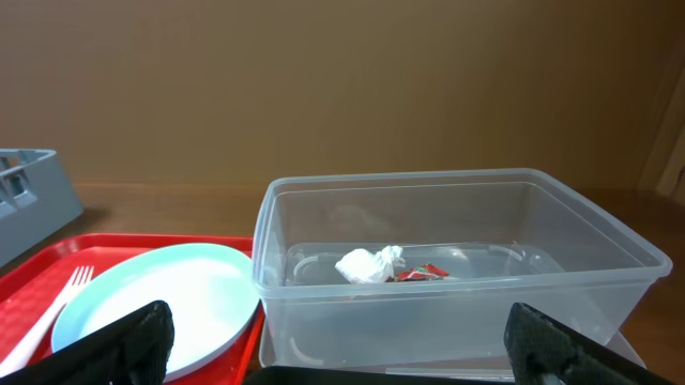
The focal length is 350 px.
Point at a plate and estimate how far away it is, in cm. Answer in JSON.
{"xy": [194, 276], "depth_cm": 38.6}
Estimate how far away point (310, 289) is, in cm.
23.3
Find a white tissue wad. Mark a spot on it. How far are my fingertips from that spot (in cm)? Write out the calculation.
Where the fingertips would meet: pixel (338, 318), depth ≈ 9.5 cm
White tissue wad: pixel (365, 267), depth ≈ 36.0 cm
Forward = object depth - fingertip depth = 36.0 - 9.5 = 26.5 cm
Right of the fingertips ≈ 2.7 cm
Down from the fingertips ≈ 4.5 cm
Straight-line distance = √(forward² + right² + down²) = √(26.5² + 2.7² + 4.5²) = 27.0 cm
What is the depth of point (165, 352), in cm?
9.1
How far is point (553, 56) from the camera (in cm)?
51.7
